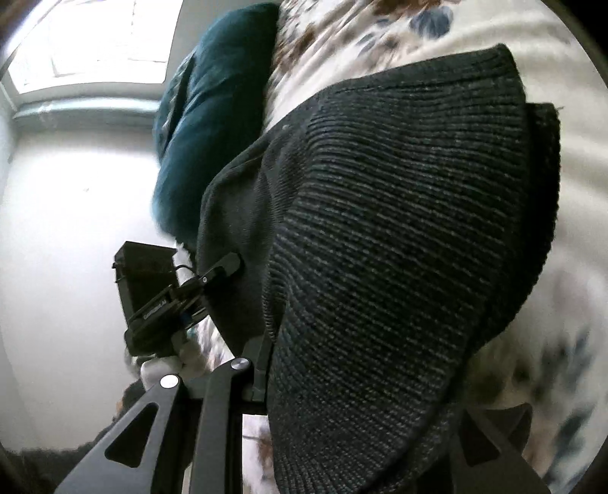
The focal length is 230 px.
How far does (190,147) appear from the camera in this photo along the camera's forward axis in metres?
0.40

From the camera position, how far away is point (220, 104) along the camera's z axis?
392mm

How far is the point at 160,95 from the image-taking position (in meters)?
1.08

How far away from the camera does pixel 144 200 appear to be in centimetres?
143.7

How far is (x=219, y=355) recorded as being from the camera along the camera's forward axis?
1.411ft

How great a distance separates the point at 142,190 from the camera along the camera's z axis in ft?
4.74

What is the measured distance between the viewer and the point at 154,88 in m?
1.01

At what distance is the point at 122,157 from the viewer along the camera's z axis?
137.9 cm
